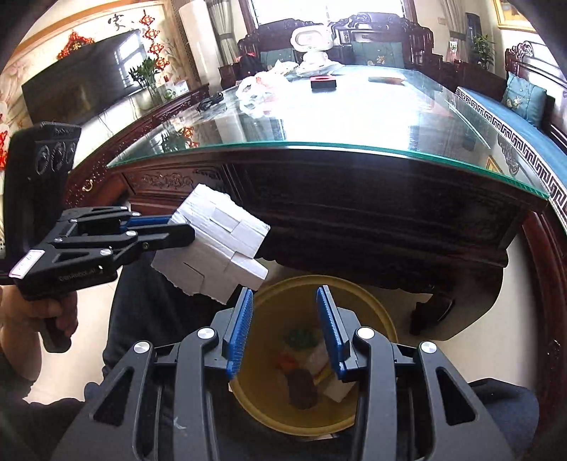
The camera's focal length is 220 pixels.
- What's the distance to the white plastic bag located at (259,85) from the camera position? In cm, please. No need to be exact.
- About 47 centimeters
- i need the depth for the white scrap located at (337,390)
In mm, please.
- About 397 millimeters
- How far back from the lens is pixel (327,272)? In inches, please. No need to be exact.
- About 15 inches
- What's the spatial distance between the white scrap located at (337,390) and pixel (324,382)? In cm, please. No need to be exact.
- About 5 centimeters
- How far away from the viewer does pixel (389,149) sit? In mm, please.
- About 200 millimeters
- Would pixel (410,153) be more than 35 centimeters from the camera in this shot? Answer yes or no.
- No
